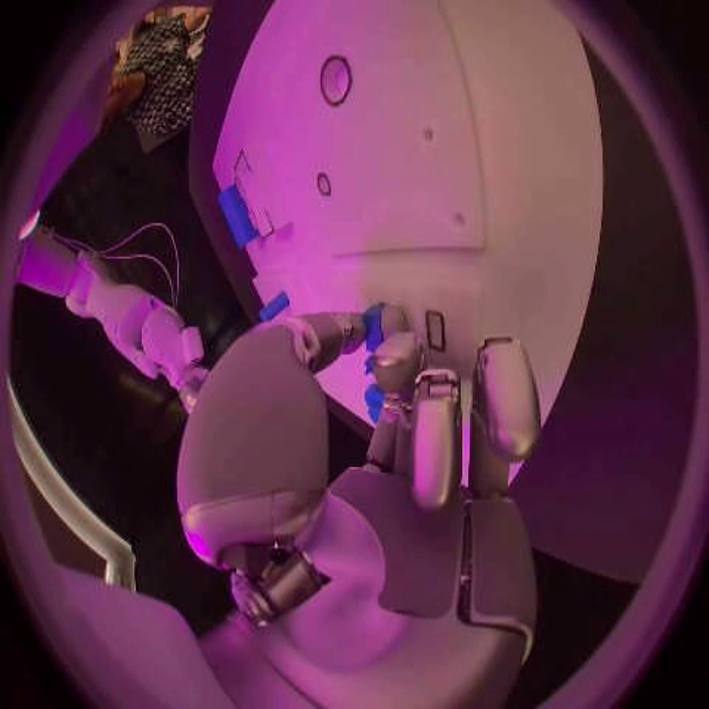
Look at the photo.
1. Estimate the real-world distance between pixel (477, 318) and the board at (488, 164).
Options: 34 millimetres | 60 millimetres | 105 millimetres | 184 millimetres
60 millimetres
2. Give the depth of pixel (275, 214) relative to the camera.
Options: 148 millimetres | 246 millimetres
148 millimetres
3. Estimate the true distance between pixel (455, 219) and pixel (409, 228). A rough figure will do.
24 millimetres
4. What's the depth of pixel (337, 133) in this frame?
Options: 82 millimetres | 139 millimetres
82 millimetres
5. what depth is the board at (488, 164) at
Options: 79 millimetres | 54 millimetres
54 millimetres
